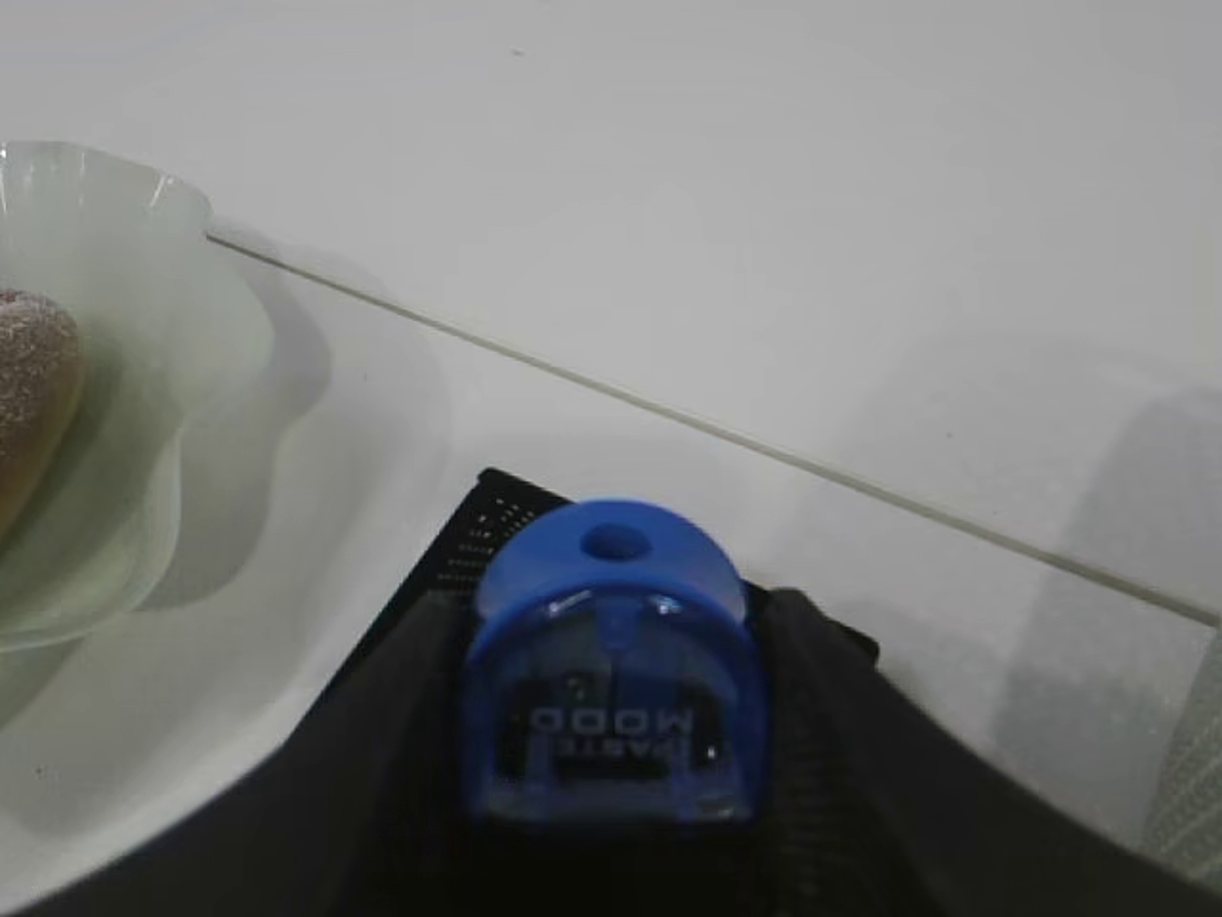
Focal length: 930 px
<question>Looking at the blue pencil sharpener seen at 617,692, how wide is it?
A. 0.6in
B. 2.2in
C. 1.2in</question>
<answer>C</answer>
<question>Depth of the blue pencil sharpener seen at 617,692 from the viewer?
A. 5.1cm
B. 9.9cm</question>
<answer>B</answer>
